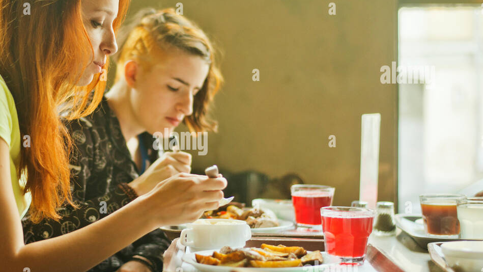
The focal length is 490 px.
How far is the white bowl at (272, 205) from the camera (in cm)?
167.2
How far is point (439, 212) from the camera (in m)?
1.220
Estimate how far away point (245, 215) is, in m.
1.562
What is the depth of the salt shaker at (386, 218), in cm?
144.8
